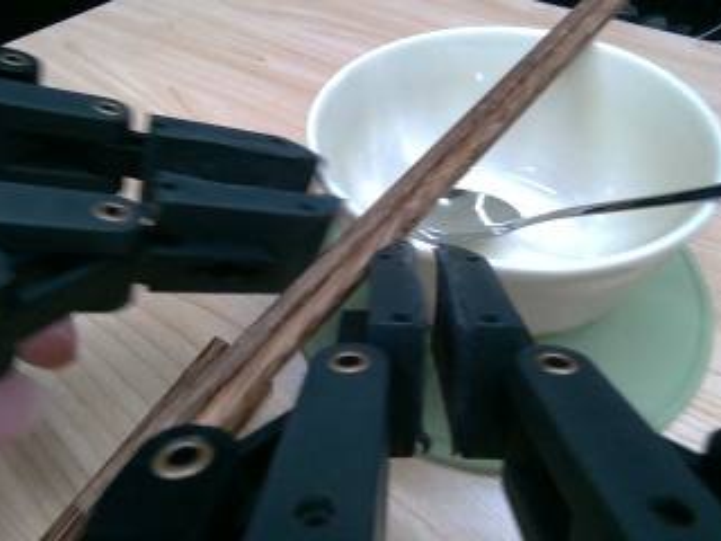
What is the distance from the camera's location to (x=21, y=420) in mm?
86

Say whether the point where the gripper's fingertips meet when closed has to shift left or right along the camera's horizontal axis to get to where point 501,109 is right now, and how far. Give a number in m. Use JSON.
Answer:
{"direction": "right", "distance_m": 0.025}

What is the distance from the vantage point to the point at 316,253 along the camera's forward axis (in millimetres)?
109

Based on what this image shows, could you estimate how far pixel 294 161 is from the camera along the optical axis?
121 mm

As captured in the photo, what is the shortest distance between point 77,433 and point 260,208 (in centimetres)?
11.9

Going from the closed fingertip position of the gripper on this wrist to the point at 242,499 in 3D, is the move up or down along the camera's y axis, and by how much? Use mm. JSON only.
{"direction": "down", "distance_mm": 18}

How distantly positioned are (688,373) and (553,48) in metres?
0.116

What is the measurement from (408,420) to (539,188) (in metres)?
0.158

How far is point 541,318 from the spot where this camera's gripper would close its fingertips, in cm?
4.0

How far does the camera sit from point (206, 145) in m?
0.111

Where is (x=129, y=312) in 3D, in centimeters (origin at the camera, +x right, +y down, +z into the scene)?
(-9.0, 1.6, 19.6)

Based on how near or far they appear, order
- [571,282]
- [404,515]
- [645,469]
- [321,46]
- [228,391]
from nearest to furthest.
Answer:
[645,469], [228,391], [571,282], [404,515], [321,46]

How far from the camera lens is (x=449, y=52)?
18.6 cm

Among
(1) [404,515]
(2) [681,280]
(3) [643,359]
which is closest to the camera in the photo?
(1) [404,515]

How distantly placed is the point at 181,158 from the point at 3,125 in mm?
34

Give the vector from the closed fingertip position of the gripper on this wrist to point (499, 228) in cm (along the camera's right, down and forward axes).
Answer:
(3.6, -2.2, 6.5)

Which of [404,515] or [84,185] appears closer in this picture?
[84,185]

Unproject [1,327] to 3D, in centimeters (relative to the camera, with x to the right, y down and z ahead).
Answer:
(-5.0, 0.8, 7.1)

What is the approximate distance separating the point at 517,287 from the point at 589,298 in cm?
2.4

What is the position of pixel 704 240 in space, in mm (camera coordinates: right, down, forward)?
(146, -13, 199)

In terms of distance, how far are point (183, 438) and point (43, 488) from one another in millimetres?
134

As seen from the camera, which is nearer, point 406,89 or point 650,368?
point 650,368

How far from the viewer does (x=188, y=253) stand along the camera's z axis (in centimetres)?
9.5

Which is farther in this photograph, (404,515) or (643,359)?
(643,359)

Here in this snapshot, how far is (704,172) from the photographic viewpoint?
0.132 metres

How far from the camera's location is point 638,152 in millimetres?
164

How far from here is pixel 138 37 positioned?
357 mm
